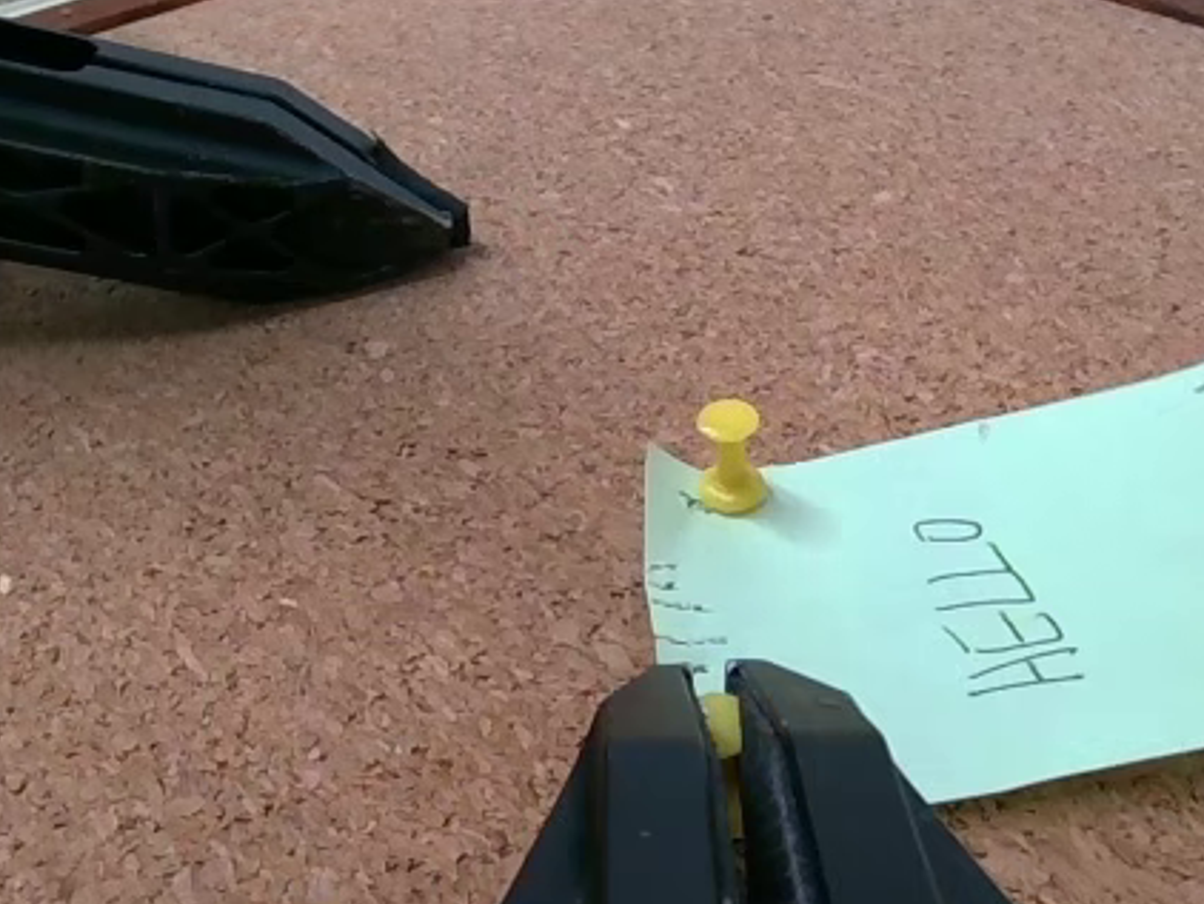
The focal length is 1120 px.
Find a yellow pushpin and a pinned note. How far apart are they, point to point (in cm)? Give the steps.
Yellow pushpin: at (731, 420), depth ≈ 12.6 cm
Pinned note: at (1156, 568), depth ≈ 11.4 cm
Gap in the image plane ≈ 4.5 cm
Depth gap = 12.6 − 11.4 = 1.2 cm
Straight-line distance = √(gap in the image plane² + depth gap²) = √(4.5² + 1.2²) = 4.7 cm
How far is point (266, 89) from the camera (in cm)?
16.1
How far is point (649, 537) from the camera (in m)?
0.131
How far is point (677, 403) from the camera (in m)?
0.149
